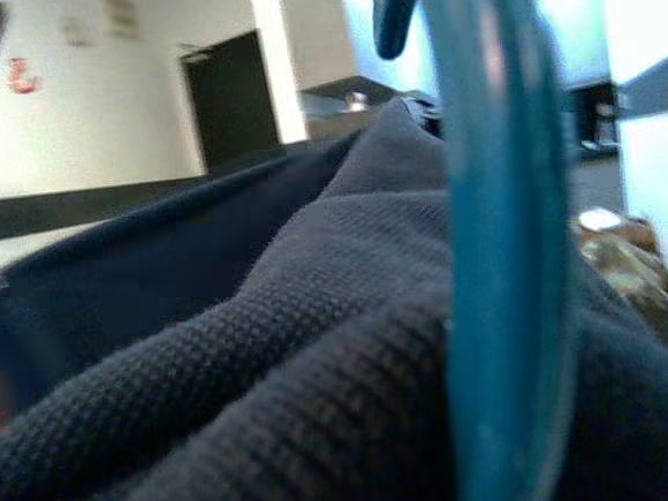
Q1. From where this photo was taken, how far away is the blue hook at (508, 253)? In centimeters, please. Round it.
A1. 6 centimeters

Q2. How long would a straight line from the spot at pixel (351, 358) to the spot at pixel (540, 432) be? In centimeters, please. Round it.
A2. 3 centimeters

Q3. What distance is there between the blue hook at (508, 253) and the spot at pixel (602, 429)? In centimeters, please. Round it.
A3. 3 centimeters

Q4. How far away does the spot at pixel (238, 473) sit from the point where this was shot? In centimeters, please. Round it.
A4. 6 centimeters

Q5. What's the depth of the spot at pixel (540, 432) in this frame? In centimeters, please. Round it.
A5. 6 centimeters

Q6. Please tell me the depth of the spot at pixel (351, 358) as seen from the camera. In centimeters, please. Round it.
A6. 6 centimeters

Q7. how far away is the spot at pixel (602, 429) from the camera in this shot
In centimeters, please. Round it.
A7. 6 centimeters

Q8. Measure how far the spot at pixel (493, 354) and the spot at pixel (259, 379) are from each other. In centimeters, please. Round it.
A8. 3 centimeters

